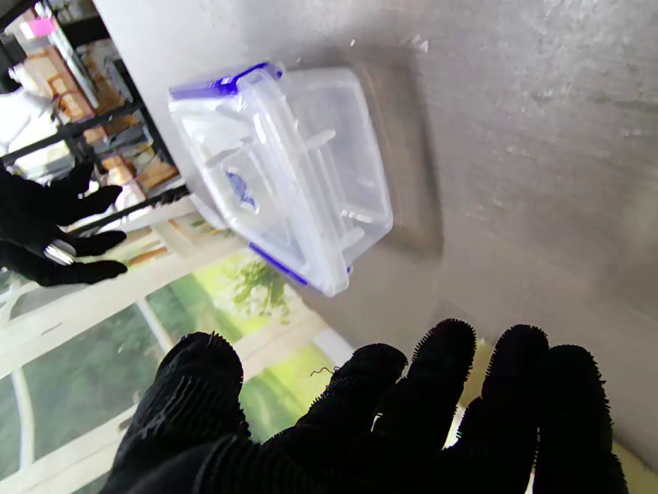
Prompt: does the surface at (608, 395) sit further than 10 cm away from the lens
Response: Yep

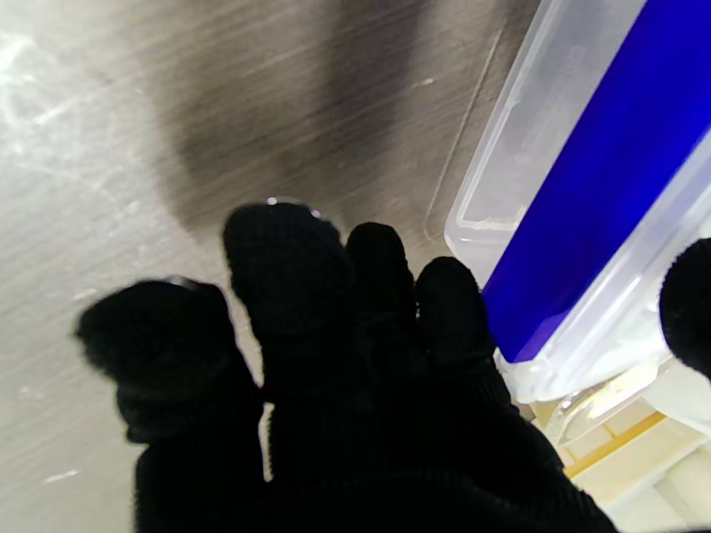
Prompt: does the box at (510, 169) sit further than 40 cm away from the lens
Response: Nope

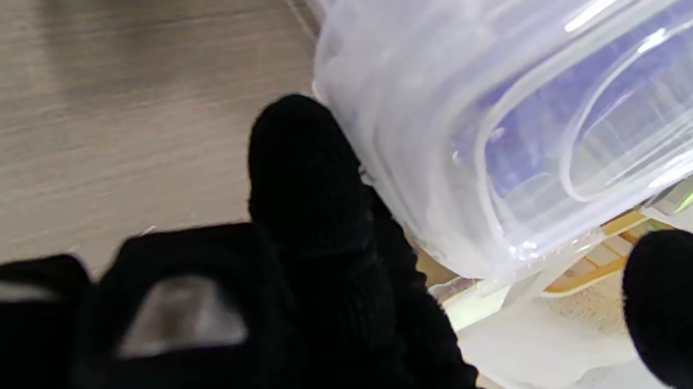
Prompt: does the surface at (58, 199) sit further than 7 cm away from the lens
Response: Yep

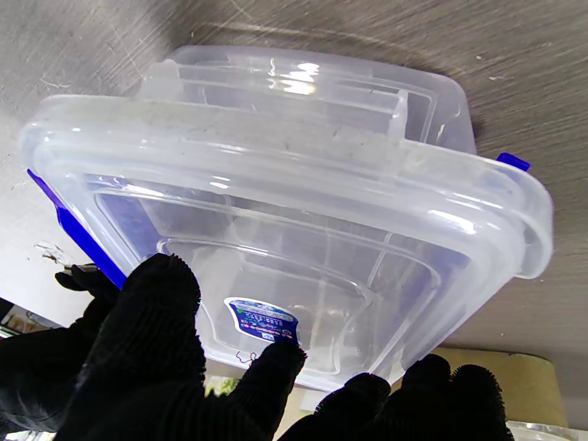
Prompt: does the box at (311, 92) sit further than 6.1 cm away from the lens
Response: Yep

